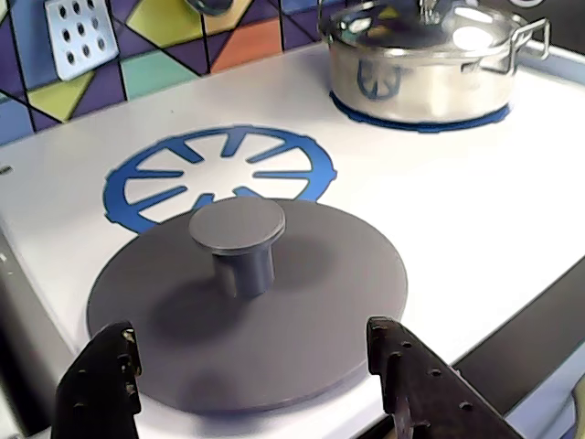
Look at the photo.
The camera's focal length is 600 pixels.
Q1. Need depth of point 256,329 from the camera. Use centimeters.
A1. 15.7 cm.

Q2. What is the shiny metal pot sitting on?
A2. The pot is sitting on a blue burner shape on the white surface.

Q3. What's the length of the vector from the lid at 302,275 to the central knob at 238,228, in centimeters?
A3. 2.7 cm.

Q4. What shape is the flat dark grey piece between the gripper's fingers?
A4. It is round, like a disc.

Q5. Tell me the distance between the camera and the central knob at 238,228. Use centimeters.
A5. 16.1 cm.

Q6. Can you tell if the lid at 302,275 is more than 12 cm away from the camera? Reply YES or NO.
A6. YES.

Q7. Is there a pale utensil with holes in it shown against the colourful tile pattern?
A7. Yes, a pale utensil with holes is at the upper left.

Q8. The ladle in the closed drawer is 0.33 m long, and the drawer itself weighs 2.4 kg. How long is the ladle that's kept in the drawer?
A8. The ladle is 0.33 m long.

